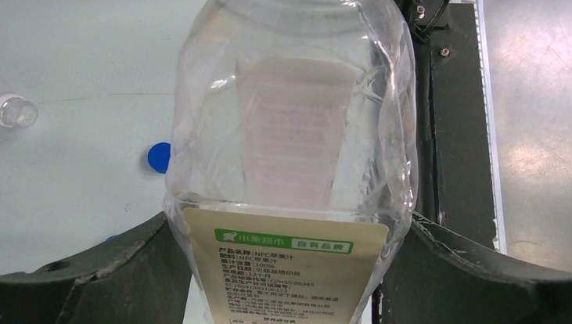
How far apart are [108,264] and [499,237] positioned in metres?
0.363

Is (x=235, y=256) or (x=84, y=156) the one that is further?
(x=84, y=156)

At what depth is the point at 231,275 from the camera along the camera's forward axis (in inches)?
4.03

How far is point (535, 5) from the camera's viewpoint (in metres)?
0.397

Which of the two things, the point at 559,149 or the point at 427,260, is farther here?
the point at 559,149

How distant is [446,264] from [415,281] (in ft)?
0.078

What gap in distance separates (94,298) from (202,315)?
27.4 centimetres

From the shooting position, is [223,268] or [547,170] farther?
[547,170]

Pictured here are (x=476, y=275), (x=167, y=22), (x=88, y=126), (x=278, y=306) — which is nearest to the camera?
(x=476, y=275)

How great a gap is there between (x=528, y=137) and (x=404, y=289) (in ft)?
1.121

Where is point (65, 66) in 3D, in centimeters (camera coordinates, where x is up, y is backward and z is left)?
(10.3, -36.8, 23.9)

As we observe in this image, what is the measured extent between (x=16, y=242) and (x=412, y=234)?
0.374m

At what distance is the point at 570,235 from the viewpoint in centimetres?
33.1

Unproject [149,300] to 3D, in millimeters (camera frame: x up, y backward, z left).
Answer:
(-37, -90, 36)

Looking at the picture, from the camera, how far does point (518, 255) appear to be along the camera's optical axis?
32.5 centimetres

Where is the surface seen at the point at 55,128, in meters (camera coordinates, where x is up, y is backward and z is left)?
(0.034, -0.352, 0.237)

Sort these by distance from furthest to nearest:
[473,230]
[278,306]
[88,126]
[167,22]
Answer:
[167,22] → [88,126] → [473,230] → [278,306]

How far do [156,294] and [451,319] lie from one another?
7.6cm

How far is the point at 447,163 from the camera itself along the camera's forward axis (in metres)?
0.346

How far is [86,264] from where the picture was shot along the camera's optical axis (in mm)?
75

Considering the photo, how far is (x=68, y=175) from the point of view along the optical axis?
0.340 meters

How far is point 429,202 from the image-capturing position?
0.337 meters

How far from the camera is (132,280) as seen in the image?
8.0cm
